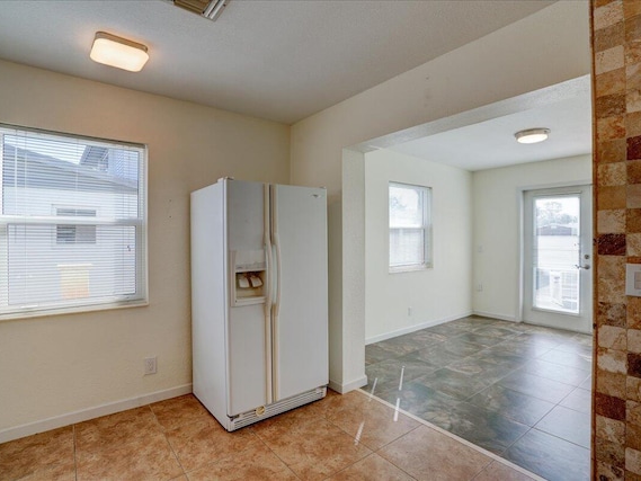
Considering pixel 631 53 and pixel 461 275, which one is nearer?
pixel 631 53

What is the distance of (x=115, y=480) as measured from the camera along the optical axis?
186 cm

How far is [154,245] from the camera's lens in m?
2.73

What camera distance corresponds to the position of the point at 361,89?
2.68m

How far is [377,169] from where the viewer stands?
434 cm

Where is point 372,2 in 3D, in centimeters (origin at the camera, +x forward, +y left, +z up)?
(171, -26, 121)

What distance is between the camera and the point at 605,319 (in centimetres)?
129

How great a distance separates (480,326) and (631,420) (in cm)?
418

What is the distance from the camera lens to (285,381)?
2.54 metres

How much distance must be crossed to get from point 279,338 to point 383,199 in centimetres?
255

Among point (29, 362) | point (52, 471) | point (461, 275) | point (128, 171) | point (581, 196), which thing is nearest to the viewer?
point (52, 471)

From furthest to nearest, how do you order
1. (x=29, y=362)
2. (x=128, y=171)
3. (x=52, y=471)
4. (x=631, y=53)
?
(x=128, y=171)
(x=29, y=362)
(x=52, y=471)
(x=631, y=53)

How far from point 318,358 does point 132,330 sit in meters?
1.49

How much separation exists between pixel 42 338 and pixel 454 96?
10.5 ft

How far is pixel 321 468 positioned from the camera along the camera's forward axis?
196 cm

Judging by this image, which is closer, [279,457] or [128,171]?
[279,457]

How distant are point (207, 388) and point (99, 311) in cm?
100

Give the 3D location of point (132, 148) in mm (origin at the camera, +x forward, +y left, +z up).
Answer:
(2674, 1507, 740)

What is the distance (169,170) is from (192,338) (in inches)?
56.9

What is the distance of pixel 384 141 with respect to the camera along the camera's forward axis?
2700mm

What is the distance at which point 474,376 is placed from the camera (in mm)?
3270

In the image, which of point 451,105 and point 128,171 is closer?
point 451,105

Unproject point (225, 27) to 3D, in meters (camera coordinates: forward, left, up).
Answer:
(1.88, 0.53, 1.19)
